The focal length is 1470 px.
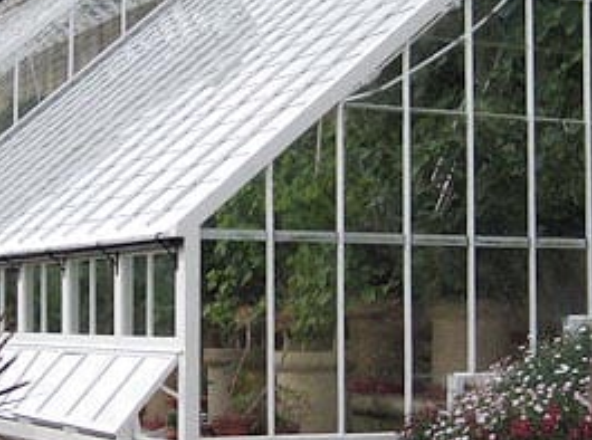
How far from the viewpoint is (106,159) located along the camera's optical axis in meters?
14.0

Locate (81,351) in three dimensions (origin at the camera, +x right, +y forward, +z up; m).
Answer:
(-1.73, 11.74, -1.06)

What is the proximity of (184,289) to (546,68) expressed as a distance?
3722 mm

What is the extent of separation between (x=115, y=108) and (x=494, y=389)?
8.35 meters

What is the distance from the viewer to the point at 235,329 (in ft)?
33.2

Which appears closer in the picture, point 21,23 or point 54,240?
point 54,240

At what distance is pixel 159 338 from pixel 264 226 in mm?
1107

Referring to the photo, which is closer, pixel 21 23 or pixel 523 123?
pixel 523 123

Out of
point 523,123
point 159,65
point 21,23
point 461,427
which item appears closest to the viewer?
point 461,427

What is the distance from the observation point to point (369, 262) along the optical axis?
34.9ft

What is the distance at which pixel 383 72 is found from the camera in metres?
11.0

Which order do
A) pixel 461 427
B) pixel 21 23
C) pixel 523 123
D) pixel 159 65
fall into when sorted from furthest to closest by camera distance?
pixel 21 23, pixel 159 65, pixel 523 123, pixel 461 427

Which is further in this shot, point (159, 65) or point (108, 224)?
point (159, 65)

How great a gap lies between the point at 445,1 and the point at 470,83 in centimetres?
66

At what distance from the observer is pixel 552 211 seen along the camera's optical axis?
38.4 feet

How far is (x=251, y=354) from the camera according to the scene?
33.3 ft

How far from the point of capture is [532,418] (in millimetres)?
9594

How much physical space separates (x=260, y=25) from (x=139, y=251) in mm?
4865

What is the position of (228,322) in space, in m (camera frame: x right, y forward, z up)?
(-0.46, 10.11, -0.71)

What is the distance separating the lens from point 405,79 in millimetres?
11055

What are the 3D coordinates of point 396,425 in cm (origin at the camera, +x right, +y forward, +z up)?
(72, 1067, -148)

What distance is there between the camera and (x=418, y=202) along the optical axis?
36.1 ft

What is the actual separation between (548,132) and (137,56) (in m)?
9.02
